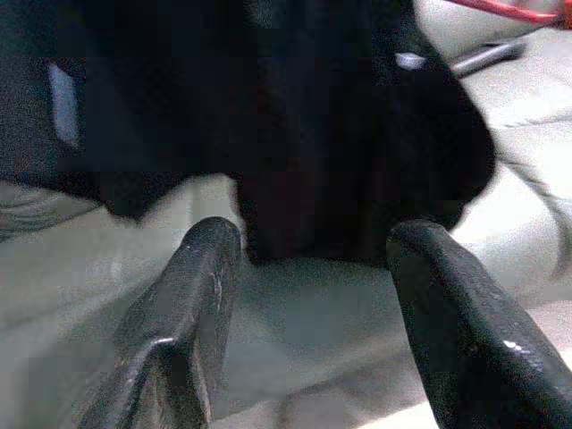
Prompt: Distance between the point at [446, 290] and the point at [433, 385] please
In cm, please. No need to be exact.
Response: 2cm.

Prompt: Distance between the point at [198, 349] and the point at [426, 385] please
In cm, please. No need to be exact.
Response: 5cm.

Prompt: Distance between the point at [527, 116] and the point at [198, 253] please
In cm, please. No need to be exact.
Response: 70cm.

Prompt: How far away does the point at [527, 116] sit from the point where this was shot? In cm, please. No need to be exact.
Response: 60cm.

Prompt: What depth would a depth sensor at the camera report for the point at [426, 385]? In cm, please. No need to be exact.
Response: 8cm.

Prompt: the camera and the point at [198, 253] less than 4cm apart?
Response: No.

